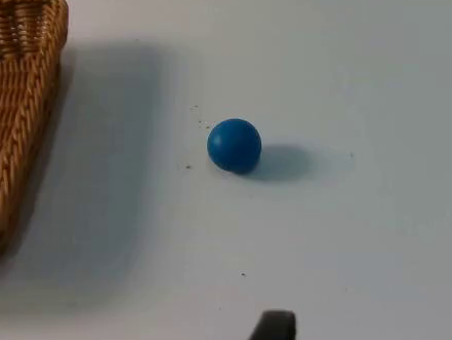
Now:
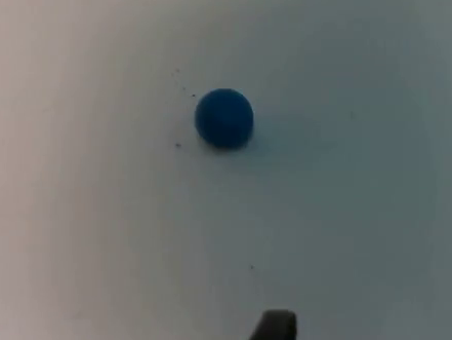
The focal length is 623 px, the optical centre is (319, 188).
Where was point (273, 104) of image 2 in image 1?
[281, 139]
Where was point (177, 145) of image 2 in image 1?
[190, 167]
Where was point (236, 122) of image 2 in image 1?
[247, 145]
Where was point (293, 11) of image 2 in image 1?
[305, 65]
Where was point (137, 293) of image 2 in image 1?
[141, 292]
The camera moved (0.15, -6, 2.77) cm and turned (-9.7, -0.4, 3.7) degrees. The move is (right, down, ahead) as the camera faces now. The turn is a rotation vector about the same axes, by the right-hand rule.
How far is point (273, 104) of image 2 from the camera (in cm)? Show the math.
Match in image 1: (281, 139)
Lens distortion: small
With the camera's turn undone = (281, 139) rotated by (9.7, 0.4, -3.7) degrees = (278, 33)
Parallax in y = 33 - 104 = -71 px
Pixels from centre = 33 - 188 = -155 px
Depth = (focal length × move down - pixels from centre × move ahead) / parallax = (623 × (-6) - (-155) × 2.77) / (-71) = (-3738 - (-429.35)) / (-71) = -3308.65 / (-71) = 46.6 cm
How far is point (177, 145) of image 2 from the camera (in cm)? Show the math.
Match in image 1: (190, 167)
Lens distortion: small
With the camera's turn undone = (190, 167) rotated by (9.7, 0.4, -3.7) degrees = (188, 68)
Parallax in y = 68 - 145 = -77 px
Pixels from centre = 68 - 188 = -120 px
Depth = (focal length × move down - pixels from centre × move ahead) / parallax = (623 × (-6) - (-120) × 2.77) / (-77) = (-3738 - (-332.4)) / (-77) = -3405.6 / (-77) = 44.2 cm
